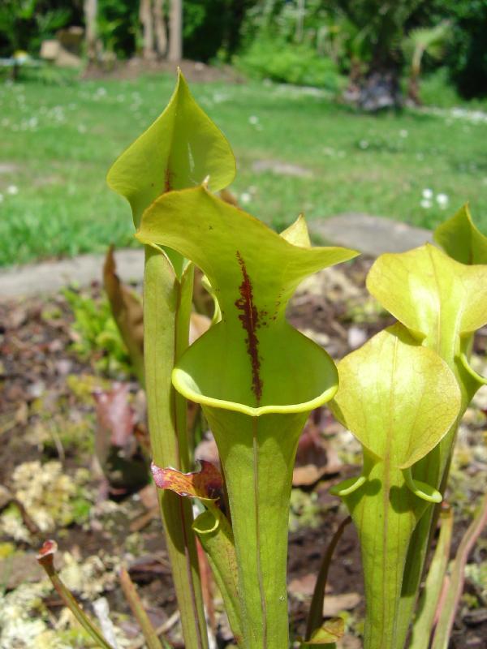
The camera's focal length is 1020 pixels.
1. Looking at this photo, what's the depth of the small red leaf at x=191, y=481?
44.1 centimeters
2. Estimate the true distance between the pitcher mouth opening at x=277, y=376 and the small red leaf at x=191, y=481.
6.6 centimeters
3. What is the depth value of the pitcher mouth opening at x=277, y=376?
41.4 centimeters
